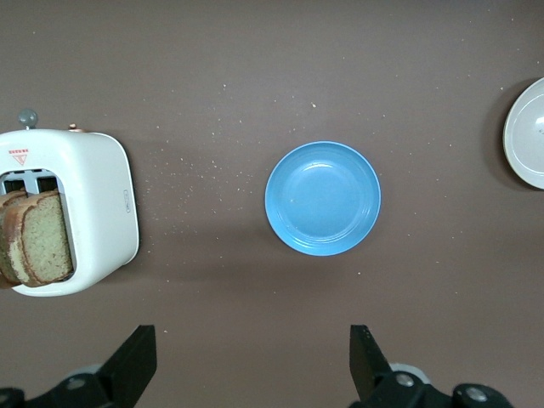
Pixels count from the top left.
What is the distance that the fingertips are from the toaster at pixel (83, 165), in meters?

0.378 meters

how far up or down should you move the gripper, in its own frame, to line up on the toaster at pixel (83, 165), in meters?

up by 0.094 meters

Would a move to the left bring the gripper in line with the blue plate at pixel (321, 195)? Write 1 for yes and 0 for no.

0

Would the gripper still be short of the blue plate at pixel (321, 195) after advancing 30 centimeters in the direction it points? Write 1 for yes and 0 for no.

1

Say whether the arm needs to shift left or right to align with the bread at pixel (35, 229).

left

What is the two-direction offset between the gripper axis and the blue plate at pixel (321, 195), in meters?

right by 0.091 meters; up by 0.046 meters

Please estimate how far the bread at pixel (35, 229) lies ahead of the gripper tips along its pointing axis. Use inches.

8.4 inches

